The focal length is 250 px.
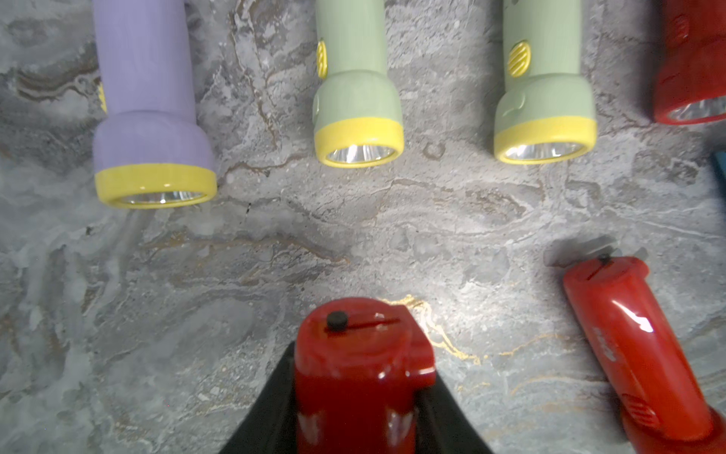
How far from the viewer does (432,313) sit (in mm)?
158

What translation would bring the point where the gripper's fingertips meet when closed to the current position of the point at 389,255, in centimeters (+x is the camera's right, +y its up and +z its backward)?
(1.9, 2.7, -6.1)

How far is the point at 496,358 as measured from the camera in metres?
0.161

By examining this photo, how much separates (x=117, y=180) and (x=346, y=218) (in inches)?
4.24

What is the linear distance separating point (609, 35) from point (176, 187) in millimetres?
279

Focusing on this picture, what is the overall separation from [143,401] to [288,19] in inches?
8.82

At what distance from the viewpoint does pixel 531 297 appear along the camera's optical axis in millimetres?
164

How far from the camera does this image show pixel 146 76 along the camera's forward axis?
0.386ft

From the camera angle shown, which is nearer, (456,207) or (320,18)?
(320,18)

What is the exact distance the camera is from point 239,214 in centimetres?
14.9

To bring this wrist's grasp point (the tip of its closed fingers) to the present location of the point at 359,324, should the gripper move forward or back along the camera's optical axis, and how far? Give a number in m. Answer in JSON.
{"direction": "back", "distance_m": 0.023}

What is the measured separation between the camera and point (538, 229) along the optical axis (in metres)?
0.165

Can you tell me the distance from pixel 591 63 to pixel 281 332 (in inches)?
10.23

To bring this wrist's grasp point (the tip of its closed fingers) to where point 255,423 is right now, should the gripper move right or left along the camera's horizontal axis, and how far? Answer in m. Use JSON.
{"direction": "left", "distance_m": 0.021}

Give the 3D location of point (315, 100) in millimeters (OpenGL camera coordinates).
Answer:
(-20, 52, -124)

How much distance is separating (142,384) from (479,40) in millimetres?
282

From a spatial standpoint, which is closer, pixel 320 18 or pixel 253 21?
pixel 320 18

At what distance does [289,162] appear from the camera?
0.152 m

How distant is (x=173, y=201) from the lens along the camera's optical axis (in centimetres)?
13.9

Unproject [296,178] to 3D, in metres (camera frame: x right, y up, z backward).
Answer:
(-0.037, 0.020, -0.152)

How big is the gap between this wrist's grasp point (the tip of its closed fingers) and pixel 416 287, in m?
0.072

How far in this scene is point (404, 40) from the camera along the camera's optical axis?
159 millimetres

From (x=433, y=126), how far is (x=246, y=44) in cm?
12.2

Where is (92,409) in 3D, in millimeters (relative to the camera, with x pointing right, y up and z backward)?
(-148, -103, -142)
